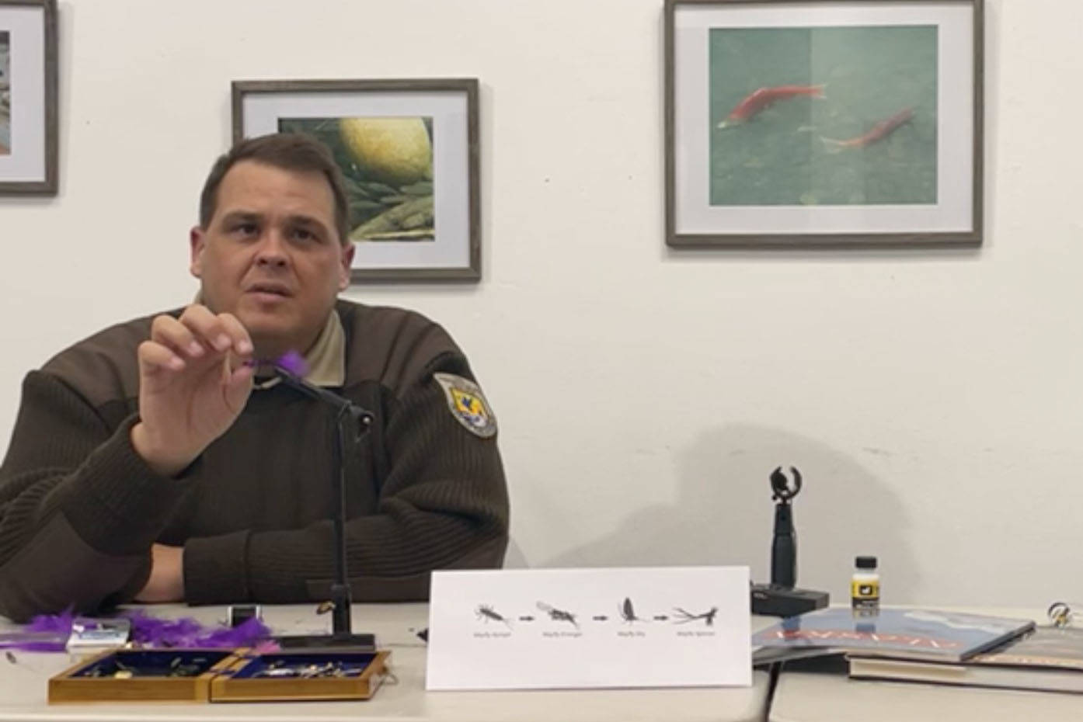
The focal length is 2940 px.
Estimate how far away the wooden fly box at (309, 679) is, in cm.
285.3
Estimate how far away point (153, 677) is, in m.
2.848
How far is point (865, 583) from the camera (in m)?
3.139
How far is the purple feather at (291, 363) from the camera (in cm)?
313.2
